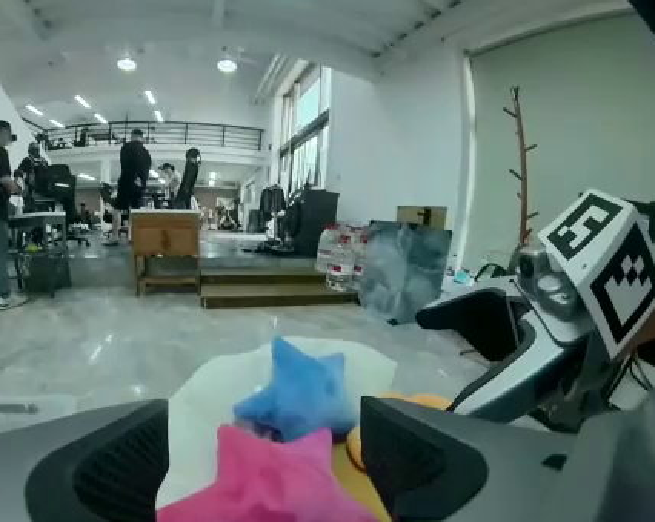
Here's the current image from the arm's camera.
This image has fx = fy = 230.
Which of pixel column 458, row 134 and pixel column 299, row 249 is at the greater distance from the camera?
Pixel column 299, row 249.
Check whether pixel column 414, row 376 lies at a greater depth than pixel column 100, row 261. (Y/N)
N.
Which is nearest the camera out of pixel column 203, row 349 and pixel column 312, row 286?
Pixel column 203, row 349.
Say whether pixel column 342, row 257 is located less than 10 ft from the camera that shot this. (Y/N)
Y.
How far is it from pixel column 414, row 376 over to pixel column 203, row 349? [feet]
Around 3.9 ft.
